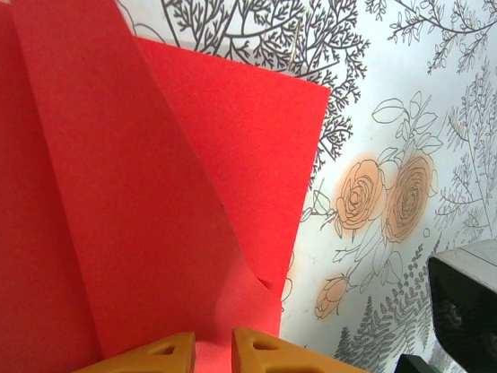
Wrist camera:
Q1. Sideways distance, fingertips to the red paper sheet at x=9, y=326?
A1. I'd say 3.6 cm to the left.

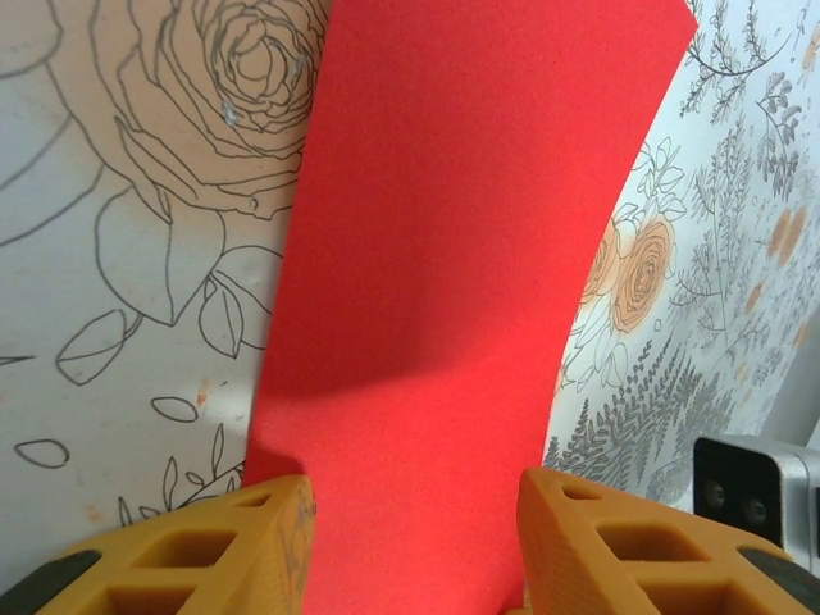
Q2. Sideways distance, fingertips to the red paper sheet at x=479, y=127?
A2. I'd say 1.1 cm to the right.

